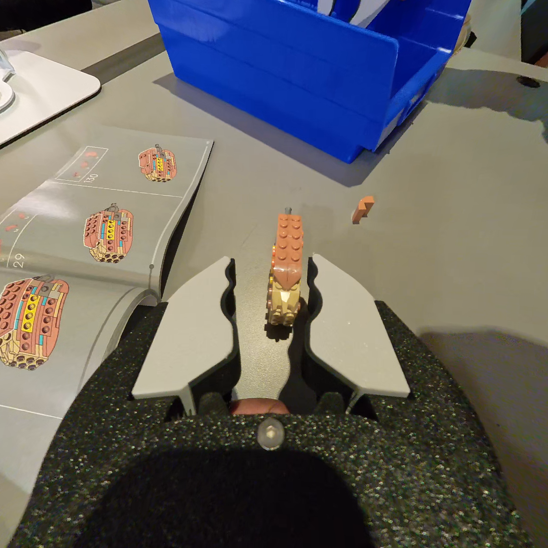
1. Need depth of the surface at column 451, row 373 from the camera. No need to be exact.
16 centimeters.
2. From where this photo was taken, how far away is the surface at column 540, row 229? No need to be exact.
22 centimeters.
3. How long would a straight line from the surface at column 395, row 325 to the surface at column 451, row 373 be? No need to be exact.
12 centimeters.
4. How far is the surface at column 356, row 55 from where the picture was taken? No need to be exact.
17 centimeters.
